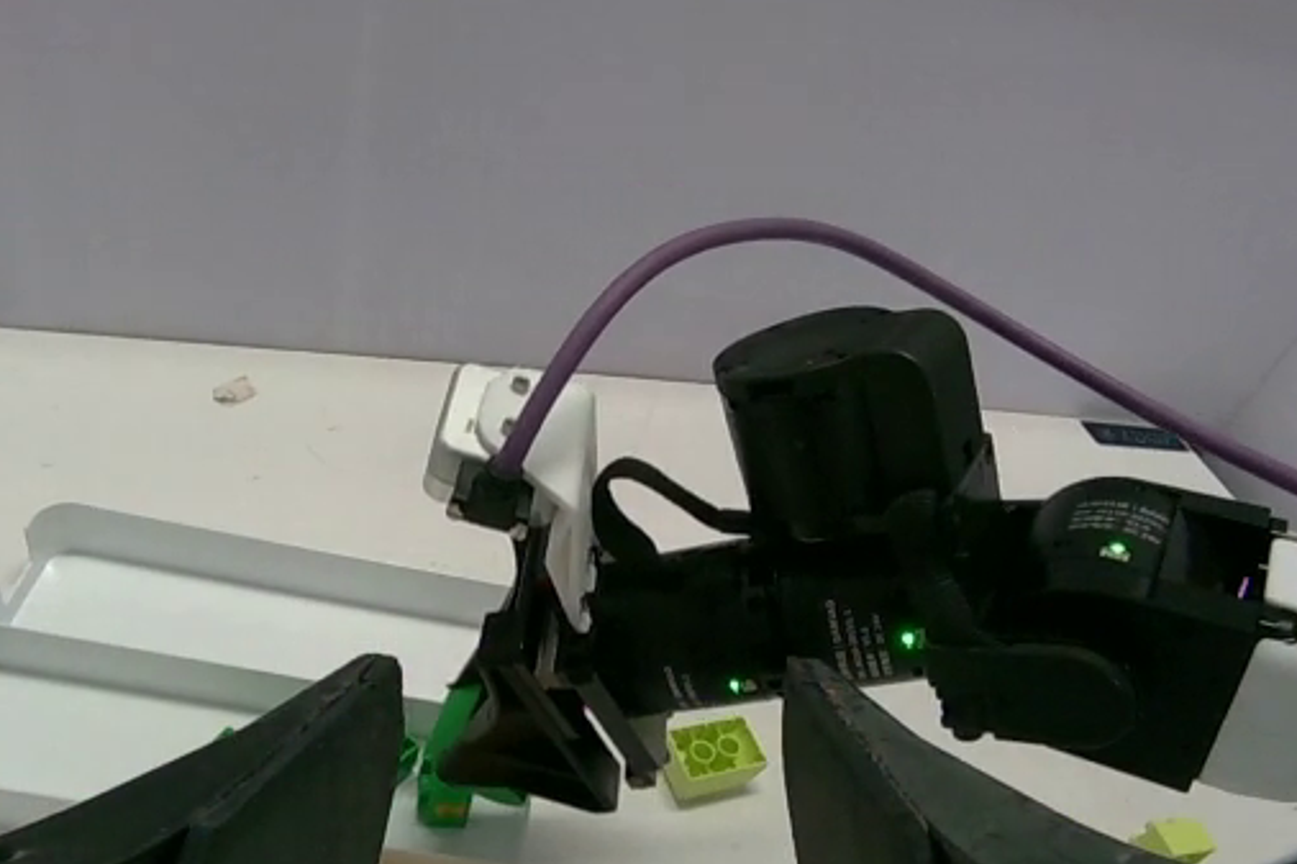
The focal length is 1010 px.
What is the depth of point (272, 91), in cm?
56.8
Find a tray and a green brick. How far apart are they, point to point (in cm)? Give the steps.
Tray: at (144, 634), depth ≈ 50.6 cm
Green brick: at (721, 760), depth ≈ 52.1 cm
Offset in the image plane ≈ 30.0 cm
Depth offset = 52.1 − 50.6 = 1.5 cm
Straight-line distance = √(offset in the image plane² + depth offset²) = √(30.0² + 1.5²) = 30.0 cm
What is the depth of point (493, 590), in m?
0.550
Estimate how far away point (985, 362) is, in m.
0.839
